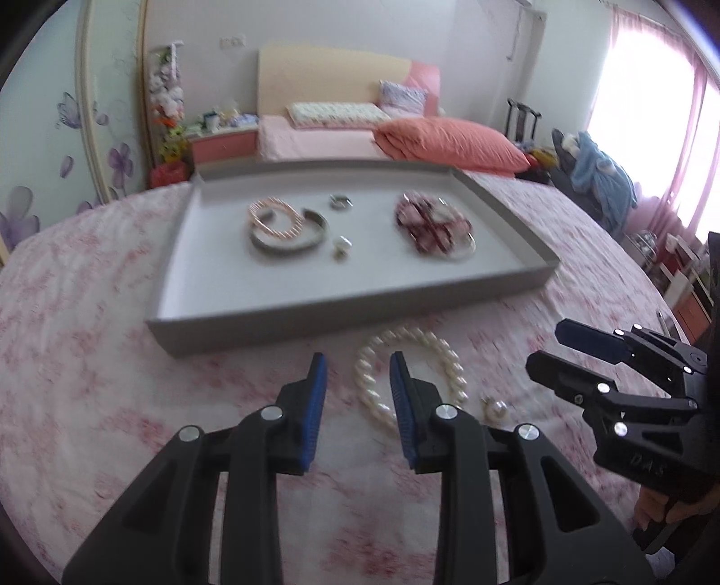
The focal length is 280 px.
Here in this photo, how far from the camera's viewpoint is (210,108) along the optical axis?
4.775ft

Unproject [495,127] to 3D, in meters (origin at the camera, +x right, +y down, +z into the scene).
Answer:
(1.534, -1.872, 2.416)

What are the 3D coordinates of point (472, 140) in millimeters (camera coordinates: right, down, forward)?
(528, -715, 1071)

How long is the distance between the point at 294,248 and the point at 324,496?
0.17m

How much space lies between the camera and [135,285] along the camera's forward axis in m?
0.17

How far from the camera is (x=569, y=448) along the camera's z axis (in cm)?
12.4

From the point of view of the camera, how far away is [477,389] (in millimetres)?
154

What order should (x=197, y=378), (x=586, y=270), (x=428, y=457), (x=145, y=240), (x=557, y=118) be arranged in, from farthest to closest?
(x=557, y=118) > (x=586, y=270) > (x=145, y=240) > (x=197, y=378) > (x=428, y=457)

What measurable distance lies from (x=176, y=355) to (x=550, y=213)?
0.55 m

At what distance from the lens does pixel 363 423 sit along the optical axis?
5.28 inches

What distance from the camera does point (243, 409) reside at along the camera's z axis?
0.13 meters

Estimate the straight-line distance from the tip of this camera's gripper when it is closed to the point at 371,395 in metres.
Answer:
0.03

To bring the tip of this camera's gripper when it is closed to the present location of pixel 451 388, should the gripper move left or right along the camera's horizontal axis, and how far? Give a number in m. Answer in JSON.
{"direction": "right", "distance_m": 0.055}

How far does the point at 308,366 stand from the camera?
153mm

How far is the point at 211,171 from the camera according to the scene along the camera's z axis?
9.78 inches

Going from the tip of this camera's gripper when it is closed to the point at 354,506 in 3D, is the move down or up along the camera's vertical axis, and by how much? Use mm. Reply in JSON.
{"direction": "down", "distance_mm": 66}

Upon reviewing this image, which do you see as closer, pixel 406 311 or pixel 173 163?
pixel 406 311

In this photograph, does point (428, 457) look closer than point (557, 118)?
Yes

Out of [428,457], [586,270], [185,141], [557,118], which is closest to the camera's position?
[428,457]

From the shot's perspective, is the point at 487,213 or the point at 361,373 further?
the point at 487,213

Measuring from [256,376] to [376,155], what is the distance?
1.34 m

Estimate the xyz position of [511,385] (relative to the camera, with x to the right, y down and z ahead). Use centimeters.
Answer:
(10.2, 6.1, 15.7)

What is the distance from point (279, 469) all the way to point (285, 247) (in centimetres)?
16.7

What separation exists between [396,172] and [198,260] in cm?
25.0

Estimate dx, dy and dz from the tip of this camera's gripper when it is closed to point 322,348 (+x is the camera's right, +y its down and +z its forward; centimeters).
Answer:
(-2.1, -0.2, 3.1)

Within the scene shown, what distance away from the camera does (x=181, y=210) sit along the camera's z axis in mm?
196

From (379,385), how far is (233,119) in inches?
78.59
